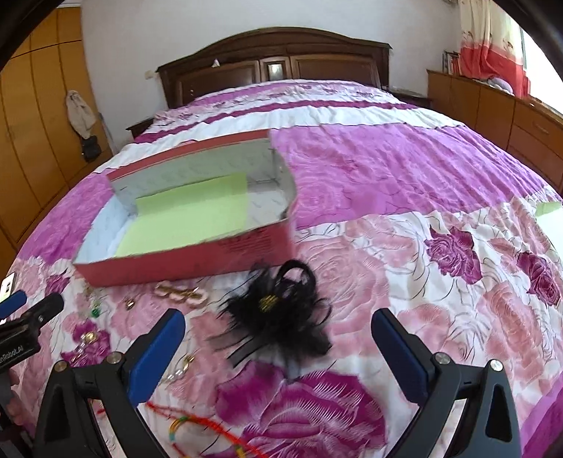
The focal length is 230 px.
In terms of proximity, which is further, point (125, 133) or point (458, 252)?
point (125, 133)

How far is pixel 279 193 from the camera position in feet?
0.998

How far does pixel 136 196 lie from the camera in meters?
0.318

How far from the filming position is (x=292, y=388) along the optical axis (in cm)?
12.3

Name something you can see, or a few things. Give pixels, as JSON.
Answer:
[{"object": "low cabinet", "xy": [497, 111]}, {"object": "colourful bracelet", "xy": [203, 432]}]

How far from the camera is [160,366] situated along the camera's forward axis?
7.0cm

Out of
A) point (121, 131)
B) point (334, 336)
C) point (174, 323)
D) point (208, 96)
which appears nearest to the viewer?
point (174, 323)

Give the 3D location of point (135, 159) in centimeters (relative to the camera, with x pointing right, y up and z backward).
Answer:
(-47.8, 23.8, -60.8)

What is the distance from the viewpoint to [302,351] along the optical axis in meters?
0.143

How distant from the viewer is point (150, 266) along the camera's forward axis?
19.3 cm

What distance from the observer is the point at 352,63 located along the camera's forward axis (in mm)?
1469

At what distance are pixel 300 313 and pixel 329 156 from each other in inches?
11.77

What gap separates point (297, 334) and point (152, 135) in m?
1.098

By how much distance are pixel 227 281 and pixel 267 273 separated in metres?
0.060

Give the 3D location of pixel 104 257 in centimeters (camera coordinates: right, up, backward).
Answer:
(-25.9, -3.6, -25.6)

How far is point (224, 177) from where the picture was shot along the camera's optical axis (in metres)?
0.320

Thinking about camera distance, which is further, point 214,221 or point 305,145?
point 305,145

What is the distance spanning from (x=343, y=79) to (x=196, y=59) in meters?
1.260
